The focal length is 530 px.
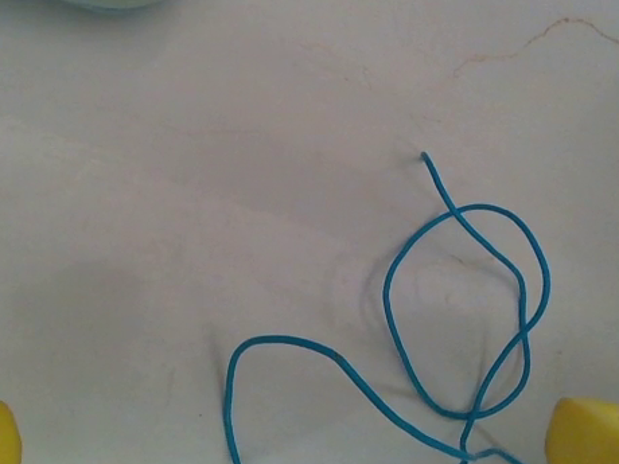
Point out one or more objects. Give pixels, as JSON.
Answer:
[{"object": "blue cable", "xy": [386, 299]}]

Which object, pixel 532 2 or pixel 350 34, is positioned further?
pixel 532 2

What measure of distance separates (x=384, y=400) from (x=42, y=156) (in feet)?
0.390

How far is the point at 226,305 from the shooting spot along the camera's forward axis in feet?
0.478

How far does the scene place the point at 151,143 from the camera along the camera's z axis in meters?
0.143

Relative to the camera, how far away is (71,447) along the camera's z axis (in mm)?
126

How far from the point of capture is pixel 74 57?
0.450ft

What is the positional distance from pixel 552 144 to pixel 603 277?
2.09 inches

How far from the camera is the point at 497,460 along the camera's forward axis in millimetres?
175

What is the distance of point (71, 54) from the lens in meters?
0.137

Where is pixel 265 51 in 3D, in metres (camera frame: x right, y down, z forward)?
(-0.013, -0.055, 0.160)

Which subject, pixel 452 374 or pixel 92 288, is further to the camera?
pixel 452 374

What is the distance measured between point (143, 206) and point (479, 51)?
13.2 centimetres

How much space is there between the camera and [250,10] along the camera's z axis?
159mm

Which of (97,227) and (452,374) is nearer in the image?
(97,227)

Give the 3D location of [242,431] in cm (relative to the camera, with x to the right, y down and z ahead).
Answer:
(-1.8, 5.4, 14.3)

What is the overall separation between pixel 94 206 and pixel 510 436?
14.9 centimetres

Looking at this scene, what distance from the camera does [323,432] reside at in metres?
0.153
